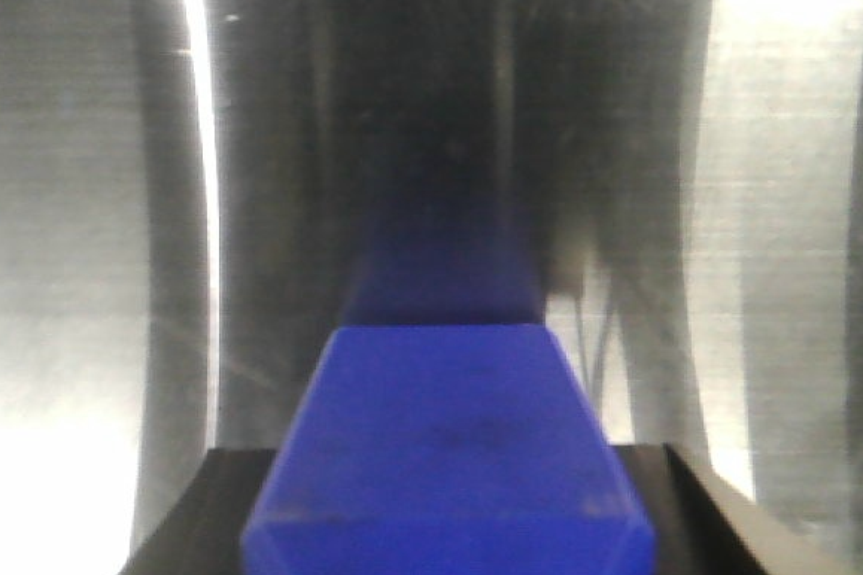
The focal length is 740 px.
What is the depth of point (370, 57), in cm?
13.1
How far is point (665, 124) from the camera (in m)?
0.13
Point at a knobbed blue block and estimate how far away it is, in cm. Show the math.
Pixel: (450, 529)
Edges: (258, 502), (638, 502)
Size in pixels = 638 - 258 = 380 px
Physical size: about 3.7 cm
Distance = focal length * physical size / size in pixels = 740 * 3.7 / 380 = 7.2 cm
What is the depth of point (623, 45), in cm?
13.1
